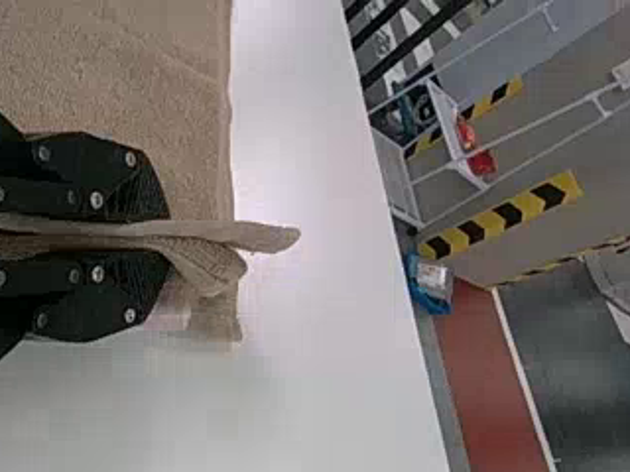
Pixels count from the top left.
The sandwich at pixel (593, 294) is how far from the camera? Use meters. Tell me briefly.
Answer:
No sandwich in view, so I can't say.
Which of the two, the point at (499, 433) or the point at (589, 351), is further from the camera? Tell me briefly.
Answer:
Farther: the point at (589, 351)
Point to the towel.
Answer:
(136, 79)
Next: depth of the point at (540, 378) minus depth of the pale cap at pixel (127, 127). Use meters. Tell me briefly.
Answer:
I can't tell, because I don't see any pale cap.
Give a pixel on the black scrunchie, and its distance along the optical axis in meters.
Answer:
The camera can't see the black scrunchie from here.
